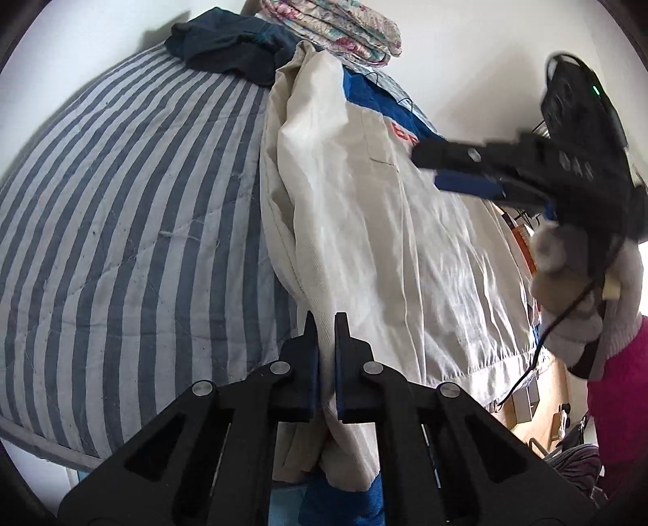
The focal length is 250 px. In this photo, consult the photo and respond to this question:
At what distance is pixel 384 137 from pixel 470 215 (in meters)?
0.244

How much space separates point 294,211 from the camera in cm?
16.2

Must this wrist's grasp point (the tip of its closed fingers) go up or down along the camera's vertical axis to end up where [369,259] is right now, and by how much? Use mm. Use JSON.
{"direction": "up", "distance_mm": 33}

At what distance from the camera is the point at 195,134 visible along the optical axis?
20.5 cm

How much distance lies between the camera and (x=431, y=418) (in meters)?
0.062

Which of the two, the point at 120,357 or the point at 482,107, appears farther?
the point at 482,107

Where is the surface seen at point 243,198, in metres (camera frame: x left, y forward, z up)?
(0.067, 0.197, 0.048)

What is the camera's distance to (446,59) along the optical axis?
4.190ft

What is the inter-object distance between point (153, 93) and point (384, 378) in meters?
0.351

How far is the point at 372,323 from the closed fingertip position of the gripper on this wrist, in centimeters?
6.3

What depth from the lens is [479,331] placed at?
26.8cm

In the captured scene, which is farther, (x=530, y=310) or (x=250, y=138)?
(x=530, y=310)

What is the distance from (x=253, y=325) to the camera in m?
0.153

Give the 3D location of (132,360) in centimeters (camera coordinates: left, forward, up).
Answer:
(10.7, 10.0, -5.7)

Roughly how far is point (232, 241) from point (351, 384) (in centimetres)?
13.6

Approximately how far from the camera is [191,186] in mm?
177

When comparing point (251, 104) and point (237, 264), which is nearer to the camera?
point (237, 264)

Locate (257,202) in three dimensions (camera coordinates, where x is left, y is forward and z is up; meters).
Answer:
(0.056, 0.202, 0.046)

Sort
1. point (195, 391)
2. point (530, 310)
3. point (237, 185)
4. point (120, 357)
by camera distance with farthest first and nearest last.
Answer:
point (530, 310), point (237, 185), point (120, 357), point (195, 391)

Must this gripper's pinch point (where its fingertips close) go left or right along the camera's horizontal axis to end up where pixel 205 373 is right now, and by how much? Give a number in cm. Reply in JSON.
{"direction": "left", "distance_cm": 6.8}

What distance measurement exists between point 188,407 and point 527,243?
215.9 centimetres

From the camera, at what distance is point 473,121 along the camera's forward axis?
5.861 ft

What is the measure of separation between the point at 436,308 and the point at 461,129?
2.368 m

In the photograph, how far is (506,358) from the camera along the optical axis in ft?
0.920

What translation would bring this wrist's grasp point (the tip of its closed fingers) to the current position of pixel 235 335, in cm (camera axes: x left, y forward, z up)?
(5.5, 1.3, -1.4)

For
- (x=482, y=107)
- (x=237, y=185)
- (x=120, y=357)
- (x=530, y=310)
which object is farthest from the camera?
(x=482, y=107)

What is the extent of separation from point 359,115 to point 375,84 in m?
0.365
